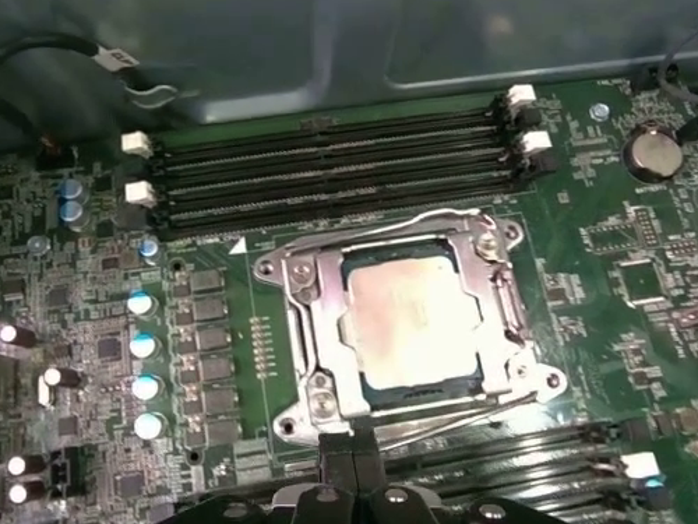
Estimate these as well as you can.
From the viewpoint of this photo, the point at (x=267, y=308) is 19.8 cm away.
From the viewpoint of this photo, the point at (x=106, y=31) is 16.4 cm away.
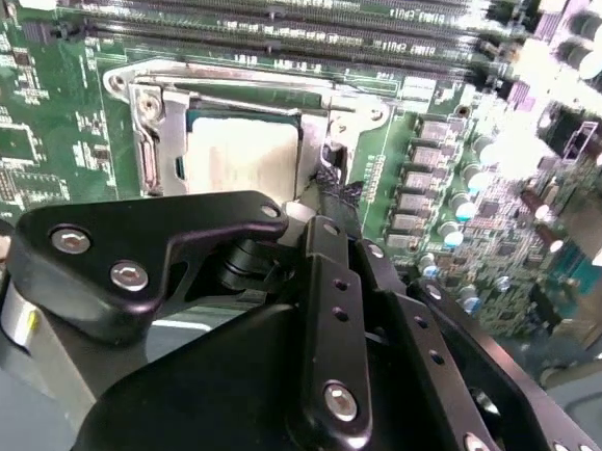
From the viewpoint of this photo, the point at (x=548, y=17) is 11.7 cm away.
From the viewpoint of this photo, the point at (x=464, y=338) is 10.3 cm away.
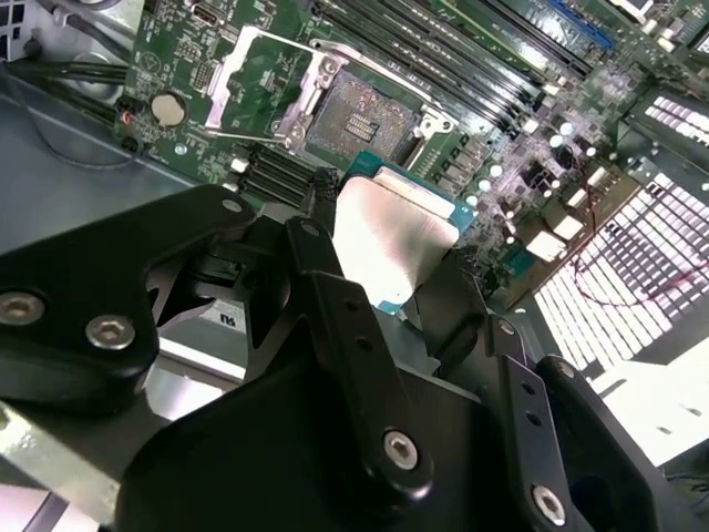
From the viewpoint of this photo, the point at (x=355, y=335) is 7.8 cm away.
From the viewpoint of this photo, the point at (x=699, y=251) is 22.1 cm away.
